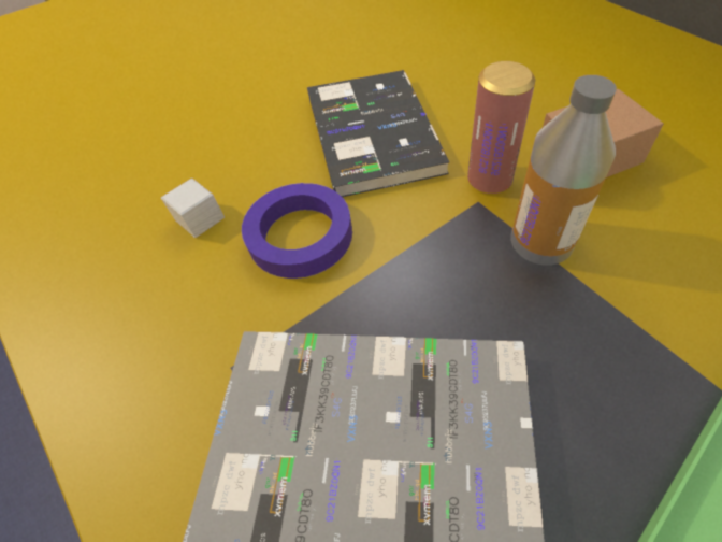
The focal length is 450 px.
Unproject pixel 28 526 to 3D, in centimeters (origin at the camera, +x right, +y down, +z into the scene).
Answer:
(-75.0, 58.2, 111.9)

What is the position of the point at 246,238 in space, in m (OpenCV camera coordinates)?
(-0.114, -0.033, 0.477)

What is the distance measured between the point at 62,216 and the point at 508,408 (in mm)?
527

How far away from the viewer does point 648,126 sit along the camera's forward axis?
1.538 feet

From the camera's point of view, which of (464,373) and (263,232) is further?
(263,232)

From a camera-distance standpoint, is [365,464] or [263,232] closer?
[365,464]

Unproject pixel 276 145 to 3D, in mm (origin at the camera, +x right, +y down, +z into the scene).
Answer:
(-106, -160, 596)

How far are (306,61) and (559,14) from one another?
0.43m

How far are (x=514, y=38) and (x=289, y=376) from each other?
0.63 metres

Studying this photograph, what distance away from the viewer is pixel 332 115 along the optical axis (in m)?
0.59

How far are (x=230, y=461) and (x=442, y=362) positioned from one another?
0.583 ft

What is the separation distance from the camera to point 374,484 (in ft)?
1.07

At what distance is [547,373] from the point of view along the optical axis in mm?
381

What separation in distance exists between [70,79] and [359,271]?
581mm

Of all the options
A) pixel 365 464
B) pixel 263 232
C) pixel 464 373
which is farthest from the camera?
pixel 263 232

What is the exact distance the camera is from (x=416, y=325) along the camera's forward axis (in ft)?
1.39

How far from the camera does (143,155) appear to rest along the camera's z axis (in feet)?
2.00

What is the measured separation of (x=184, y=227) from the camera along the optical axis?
1.712 feet

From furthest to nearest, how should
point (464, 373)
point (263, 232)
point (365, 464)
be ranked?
1. point (263, 232)
2. point (464, 373)
3. point (365, 464)

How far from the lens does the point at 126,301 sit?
476 millimetres

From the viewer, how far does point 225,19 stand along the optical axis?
80.4cm

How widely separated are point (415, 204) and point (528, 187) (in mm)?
146
